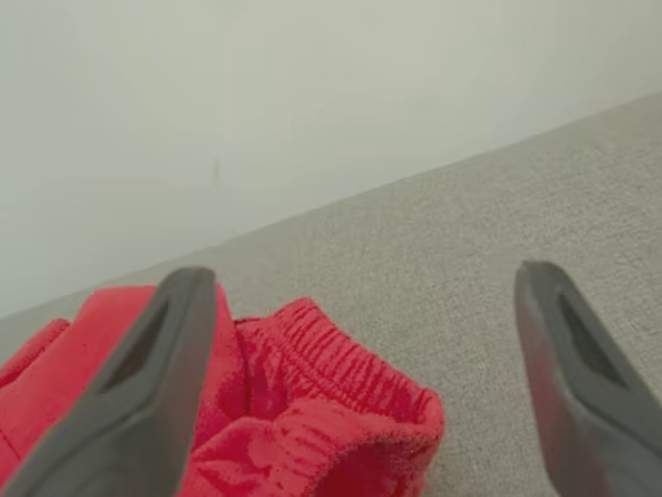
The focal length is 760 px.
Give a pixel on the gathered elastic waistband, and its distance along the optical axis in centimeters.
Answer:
[344, 377], 21.2 centimeters

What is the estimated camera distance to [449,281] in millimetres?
342

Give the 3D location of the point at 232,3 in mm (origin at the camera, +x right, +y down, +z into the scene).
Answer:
(-74, -188, 595)

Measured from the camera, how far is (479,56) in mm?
605

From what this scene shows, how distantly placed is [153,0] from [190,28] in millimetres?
33

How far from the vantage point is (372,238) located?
0.411 metres

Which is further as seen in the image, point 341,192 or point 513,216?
point 341,192

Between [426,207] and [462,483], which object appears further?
[426,207]

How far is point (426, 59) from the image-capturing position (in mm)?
608

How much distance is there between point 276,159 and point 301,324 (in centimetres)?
43.1

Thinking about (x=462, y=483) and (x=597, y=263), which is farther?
(x=597, y=263)

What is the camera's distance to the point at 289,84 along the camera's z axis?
2.035 ft

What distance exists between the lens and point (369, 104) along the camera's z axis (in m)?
0.625

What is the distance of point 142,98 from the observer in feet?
2.062

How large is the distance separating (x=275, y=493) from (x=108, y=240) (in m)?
0.551

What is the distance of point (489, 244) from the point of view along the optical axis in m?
0.358

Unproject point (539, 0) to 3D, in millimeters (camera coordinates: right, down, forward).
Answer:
(164, -194, 585)

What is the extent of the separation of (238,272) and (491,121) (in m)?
0.291
